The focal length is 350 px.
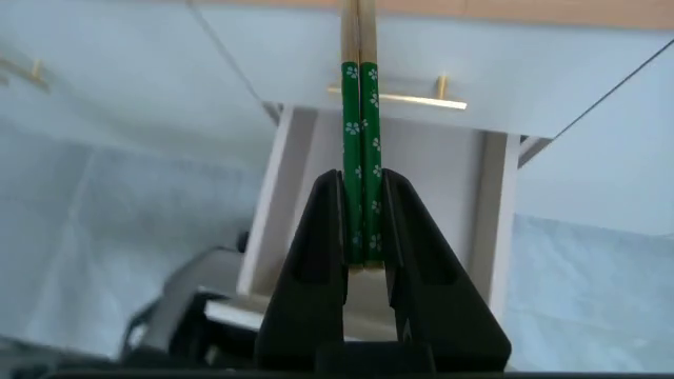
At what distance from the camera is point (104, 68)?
46.6 centimetres

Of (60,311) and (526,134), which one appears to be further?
(60,311)

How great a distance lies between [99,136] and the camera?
91.0cm

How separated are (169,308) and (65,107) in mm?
470

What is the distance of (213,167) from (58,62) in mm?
630

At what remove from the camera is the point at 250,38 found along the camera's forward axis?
13.09 inches

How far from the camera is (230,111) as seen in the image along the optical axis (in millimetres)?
526

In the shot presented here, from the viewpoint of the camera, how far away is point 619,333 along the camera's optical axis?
827 mm

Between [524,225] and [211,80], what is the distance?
0.847 meters

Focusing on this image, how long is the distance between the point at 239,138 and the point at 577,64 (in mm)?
535

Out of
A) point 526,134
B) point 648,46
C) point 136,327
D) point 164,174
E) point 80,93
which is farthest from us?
point 164,174

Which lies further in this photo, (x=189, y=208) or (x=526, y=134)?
(x=189, y=208)

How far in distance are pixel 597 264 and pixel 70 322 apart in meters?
1.534

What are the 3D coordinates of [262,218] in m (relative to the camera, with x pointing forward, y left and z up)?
(0.534, 0.112, -0.047)

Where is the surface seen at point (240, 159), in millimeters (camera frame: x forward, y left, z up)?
(821, 225, 68)

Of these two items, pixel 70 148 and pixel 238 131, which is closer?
pixel 238 131

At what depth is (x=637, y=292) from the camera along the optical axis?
0.842m

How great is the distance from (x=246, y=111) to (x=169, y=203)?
28.55 inches

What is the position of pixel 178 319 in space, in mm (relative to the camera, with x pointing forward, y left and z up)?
(741, 337, -283)

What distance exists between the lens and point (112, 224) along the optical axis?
1112 millimetres

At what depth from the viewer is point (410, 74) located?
343mm

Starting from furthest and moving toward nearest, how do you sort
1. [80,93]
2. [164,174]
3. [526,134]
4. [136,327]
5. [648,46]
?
[164,174] > [136,327] > [80,93] > [526,134] > [648,46]

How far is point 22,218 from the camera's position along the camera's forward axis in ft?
3.334
